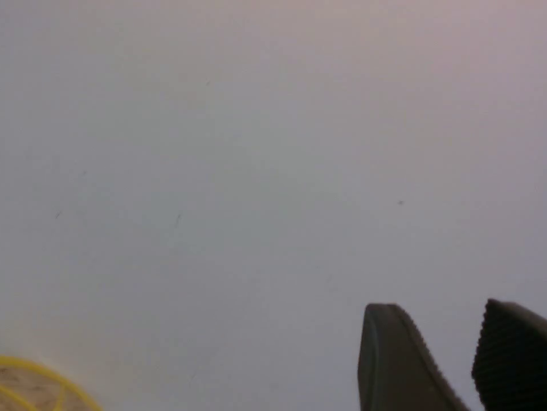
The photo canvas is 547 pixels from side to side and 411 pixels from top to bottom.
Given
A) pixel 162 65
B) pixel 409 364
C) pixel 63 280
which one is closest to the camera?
pixel 409 364

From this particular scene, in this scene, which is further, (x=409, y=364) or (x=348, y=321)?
(x=348, y=321)

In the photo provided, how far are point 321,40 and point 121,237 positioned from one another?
0.755 feet

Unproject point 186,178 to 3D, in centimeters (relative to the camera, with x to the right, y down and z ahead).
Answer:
(-7.2, -2.2, 42.3)

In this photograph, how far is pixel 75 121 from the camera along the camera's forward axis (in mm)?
403

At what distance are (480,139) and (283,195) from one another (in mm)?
164

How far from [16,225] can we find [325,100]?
10.95 inches

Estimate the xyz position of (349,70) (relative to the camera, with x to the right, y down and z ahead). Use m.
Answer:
(0.058, -0.104, 0.402)

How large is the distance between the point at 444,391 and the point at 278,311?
385mm

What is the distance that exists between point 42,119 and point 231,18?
0.168 meters

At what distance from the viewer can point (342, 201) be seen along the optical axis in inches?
17.17

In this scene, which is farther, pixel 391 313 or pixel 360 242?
pixel 360 242

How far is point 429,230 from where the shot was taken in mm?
450

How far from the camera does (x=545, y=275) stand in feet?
1.544

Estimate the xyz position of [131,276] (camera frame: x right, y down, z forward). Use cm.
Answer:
(-12.5, 6.3, 44.9)

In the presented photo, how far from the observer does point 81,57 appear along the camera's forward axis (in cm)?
38.8

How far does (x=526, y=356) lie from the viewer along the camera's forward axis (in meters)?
0.102

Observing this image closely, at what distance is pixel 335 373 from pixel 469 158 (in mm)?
230

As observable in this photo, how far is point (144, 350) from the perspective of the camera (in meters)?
0.472

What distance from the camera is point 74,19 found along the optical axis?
37.9 centimetres

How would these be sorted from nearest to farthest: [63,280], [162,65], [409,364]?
1. [409,364]
2. [162,65]
3. [63,280]

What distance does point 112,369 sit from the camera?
47.7 cm

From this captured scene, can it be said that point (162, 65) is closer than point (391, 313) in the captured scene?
No
